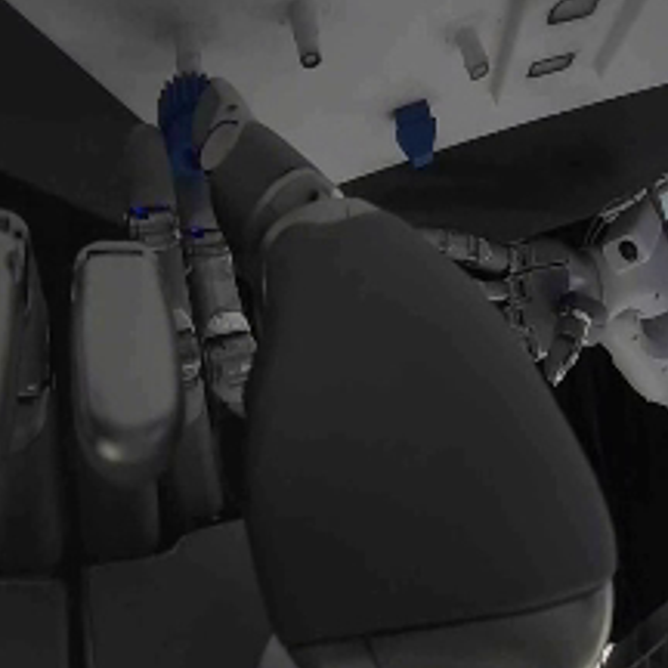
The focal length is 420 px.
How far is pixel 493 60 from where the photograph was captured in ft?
0.567

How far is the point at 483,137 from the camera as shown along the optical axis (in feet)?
0.868

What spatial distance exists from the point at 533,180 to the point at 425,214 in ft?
0.375

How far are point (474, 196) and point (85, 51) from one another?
0.350 meters

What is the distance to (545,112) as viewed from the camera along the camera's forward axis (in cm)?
24.0

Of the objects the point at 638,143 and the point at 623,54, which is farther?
the point at 638,143

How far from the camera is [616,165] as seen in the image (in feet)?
1.281

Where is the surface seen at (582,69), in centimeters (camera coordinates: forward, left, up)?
(19.1, -14.4, 11.3)

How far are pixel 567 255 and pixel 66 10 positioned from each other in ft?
1.191

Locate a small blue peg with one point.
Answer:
(184, 115)

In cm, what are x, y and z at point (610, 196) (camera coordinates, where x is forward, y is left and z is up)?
(51.4, -40.3, 14.6)

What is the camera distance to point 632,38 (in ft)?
0.537

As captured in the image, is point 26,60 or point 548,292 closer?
point 26,60

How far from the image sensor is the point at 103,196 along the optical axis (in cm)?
21.7

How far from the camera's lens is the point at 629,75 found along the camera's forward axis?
20.6 cm

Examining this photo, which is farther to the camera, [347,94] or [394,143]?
[394,143]

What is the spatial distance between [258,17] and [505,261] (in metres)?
0.263

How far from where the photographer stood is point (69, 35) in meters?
0.100
